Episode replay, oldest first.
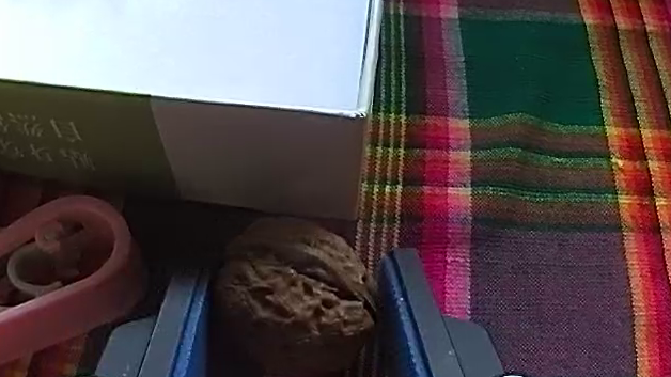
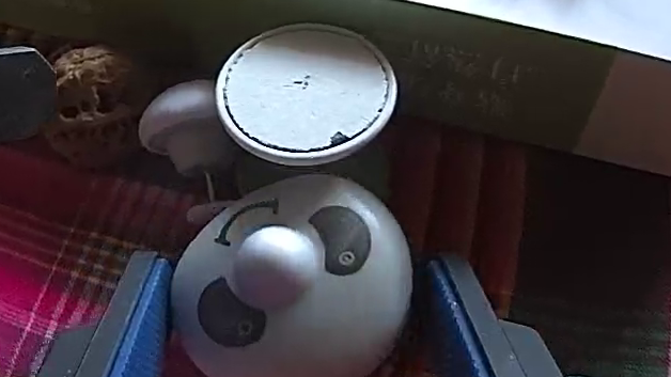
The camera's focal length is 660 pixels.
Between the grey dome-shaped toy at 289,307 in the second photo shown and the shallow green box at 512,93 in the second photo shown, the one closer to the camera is the grey dome-shaped toy.
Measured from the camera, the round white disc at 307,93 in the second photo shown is 122 mm away.
